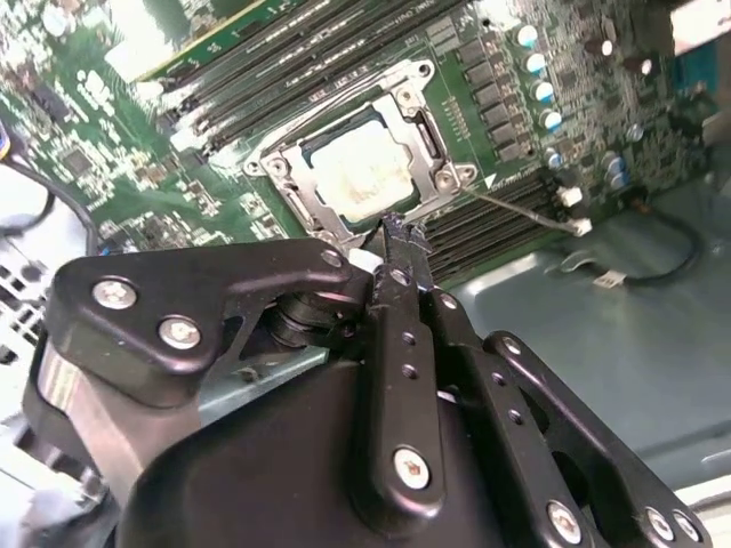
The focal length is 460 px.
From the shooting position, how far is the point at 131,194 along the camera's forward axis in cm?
23.2

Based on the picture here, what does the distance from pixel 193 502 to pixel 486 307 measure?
220 mm

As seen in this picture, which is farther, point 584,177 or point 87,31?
point 584,177

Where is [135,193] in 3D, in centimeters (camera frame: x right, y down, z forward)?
(-11.7, -4.0, 23.2)

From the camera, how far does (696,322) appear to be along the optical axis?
0.184 m

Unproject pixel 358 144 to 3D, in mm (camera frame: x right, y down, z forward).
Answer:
(-2, -60, 215)

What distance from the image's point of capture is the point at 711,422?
15.4 cm

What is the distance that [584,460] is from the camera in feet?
0.306

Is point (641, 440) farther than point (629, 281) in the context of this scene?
No

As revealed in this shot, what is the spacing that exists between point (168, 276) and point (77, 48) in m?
0.177

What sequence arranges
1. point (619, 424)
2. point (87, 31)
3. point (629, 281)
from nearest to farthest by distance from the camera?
point (619, 424) → point (87, 31) → point (629, 281)

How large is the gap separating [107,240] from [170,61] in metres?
0.118

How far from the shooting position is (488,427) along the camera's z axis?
0.080 meters

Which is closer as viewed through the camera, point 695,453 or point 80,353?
point 80,353

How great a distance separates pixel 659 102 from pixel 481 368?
7.88 inches

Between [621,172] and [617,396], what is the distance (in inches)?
4.63

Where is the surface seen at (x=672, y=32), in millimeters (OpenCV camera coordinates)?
(121, -94, 176)

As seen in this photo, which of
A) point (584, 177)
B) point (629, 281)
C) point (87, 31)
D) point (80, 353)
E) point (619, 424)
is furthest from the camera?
point (584, 177)

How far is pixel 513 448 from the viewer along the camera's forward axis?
0.074 metres

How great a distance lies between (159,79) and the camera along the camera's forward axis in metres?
0.182

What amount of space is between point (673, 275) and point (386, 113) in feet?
0.490

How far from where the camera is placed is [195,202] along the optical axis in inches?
9.28

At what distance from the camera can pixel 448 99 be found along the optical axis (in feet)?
0.698
